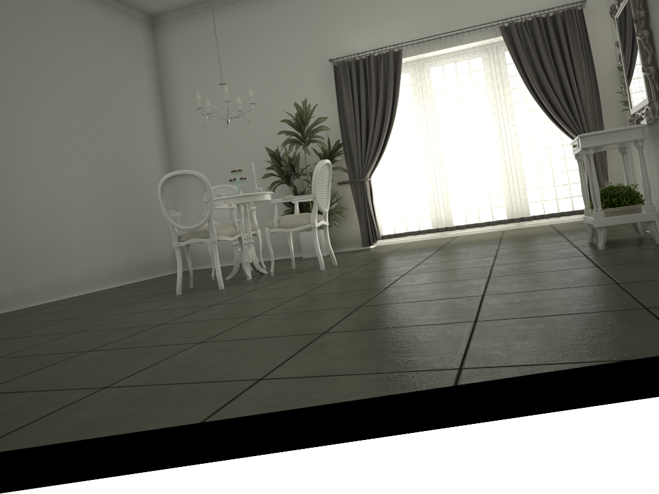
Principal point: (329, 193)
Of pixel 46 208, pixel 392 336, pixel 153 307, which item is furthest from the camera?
pixel 46 208

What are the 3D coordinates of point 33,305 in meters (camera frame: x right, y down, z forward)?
(-3.15, 1.19, 6.05)

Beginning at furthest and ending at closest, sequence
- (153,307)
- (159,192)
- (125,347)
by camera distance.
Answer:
(159,192) > (153,307) > (125,347)

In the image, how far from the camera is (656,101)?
372cm

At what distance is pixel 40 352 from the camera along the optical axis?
2877mm

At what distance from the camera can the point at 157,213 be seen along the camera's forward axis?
8.39 metres

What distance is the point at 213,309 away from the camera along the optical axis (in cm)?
365

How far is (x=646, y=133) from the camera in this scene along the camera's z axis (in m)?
4.30

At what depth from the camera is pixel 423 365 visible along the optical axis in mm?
1669

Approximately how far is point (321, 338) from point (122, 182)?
6.20 metres

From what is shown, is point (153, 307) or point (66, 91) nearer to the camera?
point (153, 307)

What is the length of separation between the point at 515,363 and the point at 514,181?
5971 millimetres

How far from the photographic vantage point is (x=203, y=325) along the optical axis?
119 inches

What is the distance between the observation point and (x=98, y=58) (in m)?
7.63

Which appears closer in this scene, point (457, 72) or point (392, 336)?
point (392, 336)

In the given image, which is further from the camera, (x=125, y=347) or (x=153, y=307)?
(x=153, y=307)

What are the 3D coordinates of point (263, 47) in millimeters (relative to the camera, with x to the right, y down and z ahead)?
(-973, -2156, 8384)

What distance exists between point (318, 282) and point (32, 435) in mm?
2904

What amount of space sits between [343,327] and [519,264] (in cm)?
174

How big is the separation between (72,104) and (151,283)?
8.00ft

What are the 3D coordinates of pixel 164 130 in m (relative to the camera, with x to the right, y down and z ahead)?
(-2.58, -0.97, 8.86)

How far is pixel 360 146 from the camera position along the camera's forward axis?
25.1 ft

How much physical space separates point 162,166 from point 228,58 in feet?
6.30
